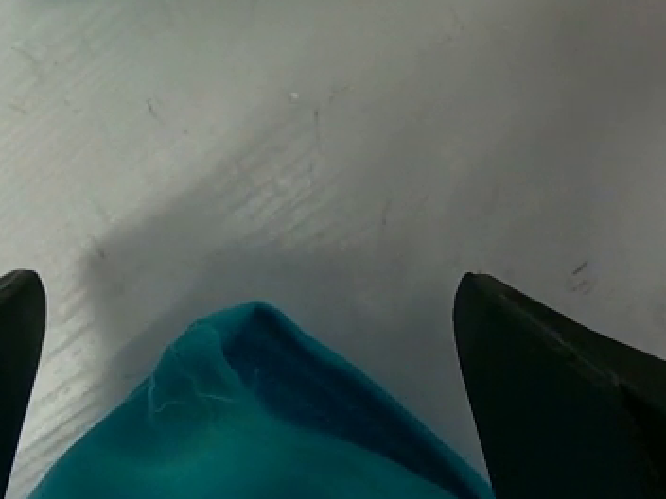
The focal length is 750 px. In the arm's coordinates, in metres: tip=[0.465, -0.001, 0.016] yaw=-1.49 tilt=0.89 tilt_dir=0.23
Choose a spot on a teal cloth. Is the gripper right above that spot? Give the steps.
Teal cloth: at (260, 498)
Going straight down, the gripper lands at: (246, 271)
Error right in the image ≈ 0.004 m
Error up in the image ≈ -0.046 m
Image right, in the arm's axes = (cos(yaw), sin(yaw)) = (cos(-1.49), sin(-1.49)) = (0.081, -0.997)
Image up, in the arm's axes = (-sin(yaw), cos(yaw)) = (0.997, 0.081)
Move = error right × image right + error up × image up = 0.004 × (0.081, -0.997) + (-0.046) × (0.997, 0.081) = (-0.046, -0.008) m
Target = tip + move = (0.465, -0.001) + (-0.046, -0.008) = (0.419, -0.009) m
Length of the move = √((-0.046)² + (-0.008)²) = 0.047 m
Lined up (within 0.02 m)? 0.047 ≥ 0.02, so no
